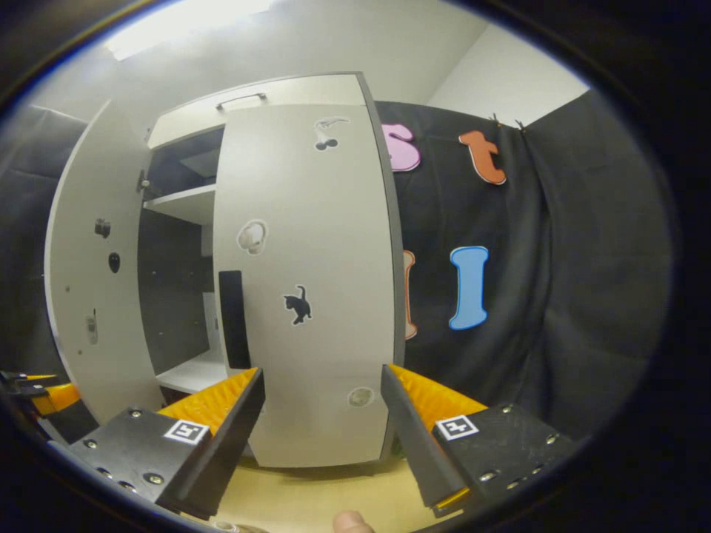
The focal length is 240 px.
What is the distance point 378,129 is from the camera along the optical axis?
0.35 m

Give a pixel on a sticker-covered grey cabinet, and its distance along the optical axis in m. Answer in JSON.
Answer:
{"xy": [304, 281], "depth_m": 0.323}

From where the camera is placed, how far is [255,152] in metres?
0.33

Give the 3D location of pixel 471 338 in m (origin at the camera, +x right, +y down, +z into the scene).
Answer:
(0.405, 0.271, 0.709)

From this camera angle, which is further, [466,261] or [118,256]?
[466,261]

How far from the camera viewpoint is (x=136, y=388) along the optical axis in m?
0.25

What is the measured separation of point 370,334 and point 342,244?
6.00 inches

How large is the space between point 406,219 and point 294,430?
2.194ft

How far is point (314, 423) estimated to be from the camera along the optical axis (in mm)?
312

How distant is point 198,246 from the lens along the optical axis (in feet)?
1.96

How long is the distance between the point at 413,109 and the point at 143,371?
124.0 centimetres

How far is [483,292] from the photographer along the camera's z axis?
71.1 centimetres

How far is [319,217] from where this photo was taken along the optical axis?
1.085ft

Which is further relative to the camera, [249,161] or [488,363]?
[488,363]

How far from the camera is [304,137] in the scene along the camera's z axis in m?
0.34

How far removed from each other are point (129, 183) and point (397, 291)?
563 millimetres

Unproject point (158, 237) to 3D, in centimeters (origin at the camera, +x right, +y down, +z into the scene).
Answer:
(-45.8, -8.4, 40.9)
